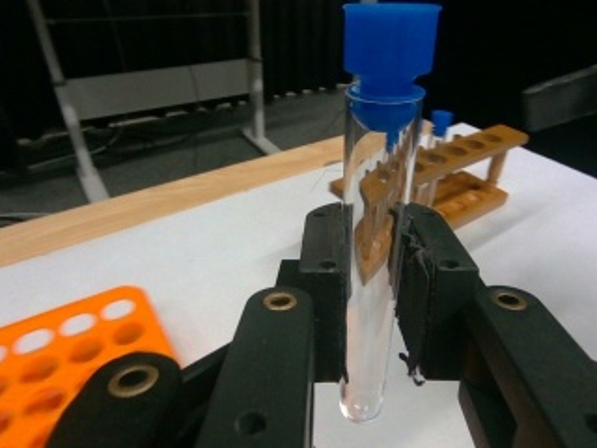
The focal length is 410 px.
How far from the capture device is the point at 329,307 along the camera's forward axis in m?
0.078

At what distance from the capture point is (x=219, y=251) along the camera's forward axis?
38.2 cm

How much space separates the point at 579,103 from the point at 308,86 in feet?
8.264

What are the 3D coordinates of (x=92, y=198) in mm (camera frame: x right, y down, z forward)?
(-752, -92, 1549)

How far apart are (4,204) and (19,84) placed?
59.0 cm

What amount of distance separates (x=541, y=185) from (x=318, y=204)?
292 mm

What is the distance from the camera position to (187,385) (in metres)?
0.063

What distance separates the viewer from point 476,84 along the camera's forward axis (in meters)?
1.181

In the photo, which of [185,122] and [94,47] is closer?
[94,47]

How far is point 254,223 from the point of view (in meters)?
0.419

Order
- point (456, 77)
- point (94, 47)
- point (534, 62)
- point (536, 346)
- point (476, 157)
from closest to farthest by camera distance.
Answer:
point (536, 346), point (476, 157), point (534, 62), point (456, 77), point (94, 47)

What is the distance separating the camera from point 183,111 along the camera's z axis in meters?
2.249

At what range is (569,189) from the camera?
0.486m

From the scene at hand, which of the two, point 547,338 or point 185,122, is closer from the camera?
point 547,338

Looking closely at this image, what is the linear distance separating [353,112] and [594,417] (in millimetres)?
52

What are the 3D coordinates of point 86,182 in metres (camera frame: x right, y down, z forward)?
(-0.816, -0.163, 1.638)

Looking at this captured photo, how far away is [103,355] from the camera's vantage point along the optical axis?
232 mm
